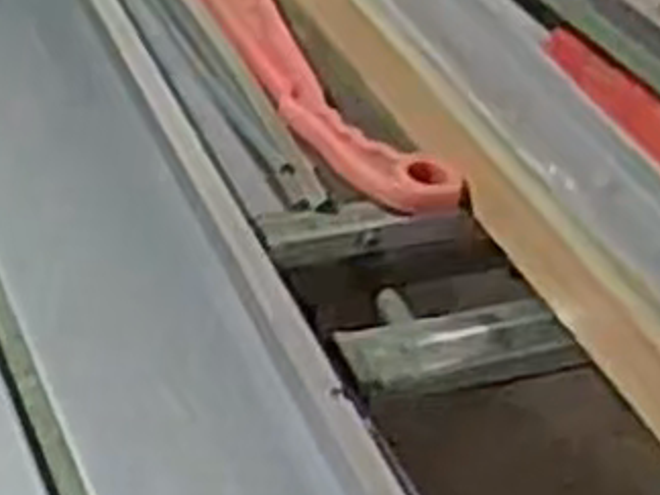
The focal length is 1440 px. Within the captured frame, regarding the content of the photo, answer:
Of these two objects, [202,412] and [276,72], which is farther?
[276,72]

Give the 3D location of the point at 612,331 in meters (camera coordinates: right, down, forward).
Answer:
(0.139, 0.041, 0.721)

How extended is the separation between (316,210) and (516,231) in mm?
108

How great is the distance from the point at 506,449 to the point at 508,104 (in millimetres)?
632

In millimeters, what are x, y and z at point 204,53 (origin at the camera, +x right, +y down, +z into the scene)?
(-76, -118, 872)

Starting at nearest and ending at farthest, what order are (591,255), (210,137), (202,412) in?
(202,412) < (591,255) < (210,137)

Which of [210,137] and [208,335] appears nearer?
[208,335]

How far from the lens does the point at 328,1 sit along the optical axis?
91.8cm

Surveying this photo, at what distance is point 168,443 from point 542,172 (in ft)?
0.850

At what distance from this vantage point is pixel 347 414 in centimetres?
66.1

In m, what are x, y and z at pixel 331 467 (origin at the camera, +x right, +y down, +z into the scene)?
(0.000, 0.098, 0.642)

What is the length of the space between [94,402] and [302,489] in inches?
4.21

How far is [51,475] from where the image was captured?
638 mm

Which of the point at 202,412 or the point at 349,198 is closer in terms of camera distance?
the point at 202,412

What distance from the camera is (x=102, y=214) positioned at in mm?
754

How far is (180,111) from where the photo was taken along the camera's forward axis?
82.4 centimetres

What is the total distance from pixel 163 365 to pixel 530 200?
22.2cm

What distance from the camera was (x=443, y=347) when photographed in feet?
2.615

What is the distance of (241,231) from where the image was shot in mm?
750

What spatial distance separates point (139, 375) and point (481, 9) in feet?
1.053

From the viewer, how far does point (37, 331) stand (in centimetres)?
68.8

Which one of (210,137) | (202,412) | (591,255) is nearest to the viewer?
(202,412)

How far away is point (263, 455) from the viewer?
651 millimetres
